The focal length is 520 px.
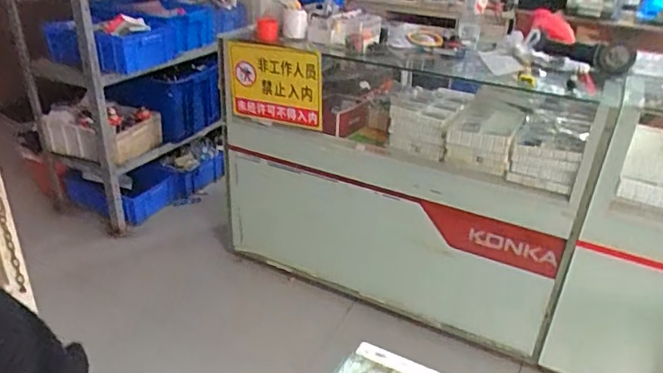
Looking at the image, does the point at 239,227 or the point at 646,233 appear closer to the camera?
the point at 646,233

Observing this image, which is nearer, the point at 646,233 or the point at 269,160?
the point at 646,233

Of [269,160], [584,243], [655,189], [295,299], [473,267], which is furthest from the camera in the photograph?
[295,299]

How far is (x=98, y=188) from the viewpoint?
213.6 centimetres

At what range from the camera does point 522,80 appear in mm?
1352

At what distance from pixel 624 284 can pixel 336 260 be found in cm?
88.0

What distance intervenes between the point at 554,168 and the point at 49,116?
72.72 inches

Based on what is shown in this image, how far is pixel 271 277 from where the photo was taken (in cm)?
196.6

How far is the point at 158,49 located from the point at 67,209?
805 mm

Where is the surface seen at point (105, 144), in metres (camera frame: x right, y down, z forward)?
(-0.859, -0.158, 1.966)

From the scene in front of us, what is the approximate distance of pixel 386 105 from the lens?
5.439 ft

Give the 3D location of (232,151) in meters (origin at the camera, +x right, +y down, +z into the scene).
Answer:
(-0.351, -0.125, 1.838)

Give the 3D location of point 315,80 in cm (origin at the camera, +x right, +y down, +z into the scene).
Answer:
(-4.7, -31.3, 153.1)

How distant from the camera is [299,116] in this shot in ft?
5.205

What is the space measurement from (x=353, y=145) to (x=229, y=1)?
46.01 inches

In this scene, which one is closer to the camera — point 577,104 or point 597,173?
point 597,173

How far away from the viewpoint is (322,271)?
186.2cm

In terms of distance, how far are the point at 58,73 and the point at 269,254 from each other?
103.2cm

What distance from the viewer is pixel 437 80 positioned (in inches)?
60.72

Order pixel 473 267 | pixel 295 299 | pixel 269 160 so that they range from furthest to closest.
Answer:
pixel 295 299
pixel 269 160
pixel 473 267

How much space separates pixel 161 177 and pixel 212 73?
54.0 cm

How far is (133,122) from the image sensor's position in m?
2.113

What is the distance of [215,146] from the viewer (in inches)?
96.18
